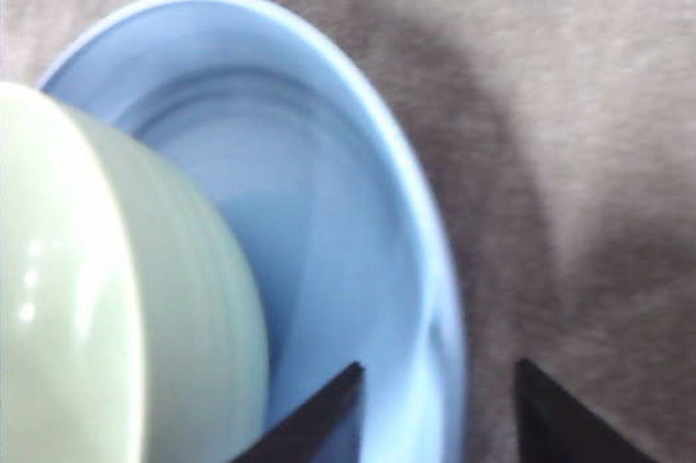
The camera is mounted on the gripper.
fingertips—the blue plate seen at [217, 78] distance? Roughly 11.4 centimetres.
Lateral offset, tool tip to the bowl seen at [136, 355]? Something like 5.1 centimetres to the left.
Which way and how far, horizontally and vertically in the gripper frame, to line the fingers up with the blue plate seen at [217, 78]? Shift 6.5 centimetres to the left and 5.2 centimetres up.
